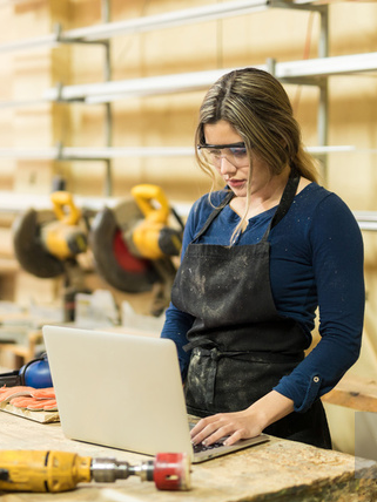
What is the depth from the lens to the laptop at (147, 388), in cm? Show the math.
Opposite edges: (56, 401), (268, 437)
Physical size across the view: about 36.5 cm
Size in pixels = sqrt((268 - 56)^2 + (437 - 401)^2) = 215 px
Focal length: about 870 px
Depth = focal length * physical size / size in pixels = 870 * 36.5 / 215 = 147.7 cm
